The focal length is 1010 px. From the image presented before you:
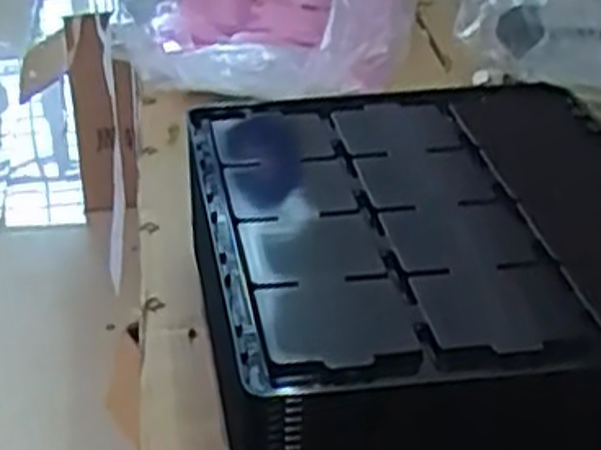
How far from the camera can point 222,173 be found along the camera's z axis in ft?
2.656

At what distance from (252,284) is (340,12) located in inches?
27.41

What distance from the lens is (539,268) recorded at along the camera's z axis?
0.720 meters

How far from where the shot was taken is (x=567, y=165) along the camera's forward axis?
85.5 cm

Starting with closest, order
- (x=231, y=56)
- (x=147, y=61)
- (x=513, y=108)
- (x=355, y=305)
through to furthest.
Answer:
1. (x=355, y=305)
2. (x=513, y=108)
3. (x=231, y=56)
4. (x=147, y=61)

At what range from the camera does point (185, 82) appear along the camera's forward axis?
1.225m

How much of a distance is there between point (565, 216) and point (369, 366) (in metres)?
0.237

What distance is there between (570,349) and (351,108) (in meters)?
0.357

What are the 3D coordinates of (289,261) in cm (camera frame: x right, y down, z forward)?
(-0.8, 2.6, 71.3)

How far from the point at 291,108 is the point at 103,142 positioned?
5.297ft

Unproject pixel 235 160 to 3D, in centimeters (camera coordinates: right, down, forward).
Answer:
(-5.4, -5.3, 82.7)

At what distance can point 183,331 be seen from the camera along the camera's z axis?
0.865 meters

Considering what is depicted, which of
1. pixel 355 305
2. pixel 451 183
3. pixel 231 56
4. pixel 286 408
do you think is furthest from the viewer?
pixel 231 56

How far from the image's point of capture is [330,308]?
0.667 meters

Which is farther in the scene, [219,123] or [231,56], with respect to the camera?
[231,56]

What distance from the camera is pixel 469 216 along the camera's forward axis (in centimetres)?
77.0

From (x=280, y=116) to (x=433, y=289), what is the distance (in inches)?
10.81

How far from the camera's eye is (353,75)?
1.286 m

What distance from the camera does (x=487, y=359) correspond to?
63.0 cm

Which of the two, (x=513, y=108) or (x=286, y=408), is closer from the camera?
(x=286, y=408)

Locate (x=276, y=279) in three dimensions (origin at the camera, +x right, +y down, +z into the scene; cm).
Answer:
(-1.7, 3.8, 69.2)

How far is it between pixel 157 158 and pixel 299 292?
481mm

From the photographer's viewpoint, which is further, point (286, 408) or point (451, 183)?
point (451, 183)
